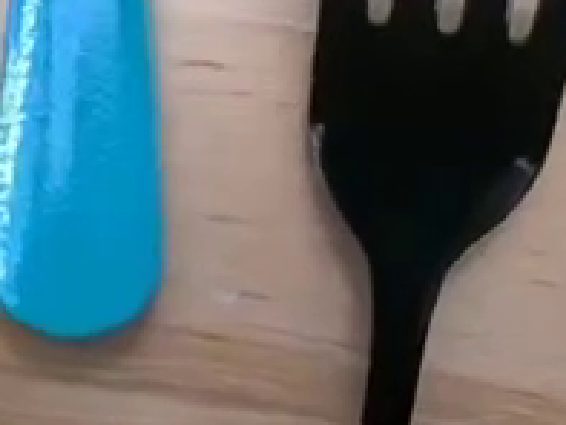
Is the gap between the camera and the surface at (406, 360) smaller than 60 mm? (yes/no)
no
i need the depth for the blue-handled fork @ (418, 119)
Answer in a sentence.
The camera is separated from the blue-handled fork @ (418, 119) by 97 mm.
Can you tell how far the surface at (558, 70) is from the camera? Answer in a sentence.
The camera's distance to the surface at (558, 70) comes out to 95 mm.
What's the length of the vector from the blue-handled fork @ (418, 119) to the surface at (79, 196)? Answer in a sentence.
The distance separating the blue-handled fork @ (418, 119) and the surface at (79, 196) is roughly 36 mm.
